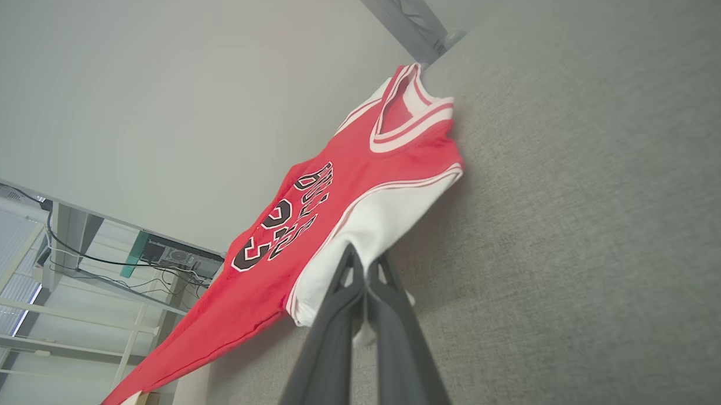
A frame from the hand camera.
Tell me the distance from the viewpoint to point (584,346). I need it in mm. 94 millimetres.
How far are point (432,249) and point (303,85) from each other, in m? 0.510 metres.
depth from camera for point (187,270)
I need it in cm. 136.1 centimetres.
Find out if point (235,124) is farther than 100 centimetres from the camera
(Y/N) N.
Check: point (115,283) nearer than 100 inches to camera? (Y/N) Y.
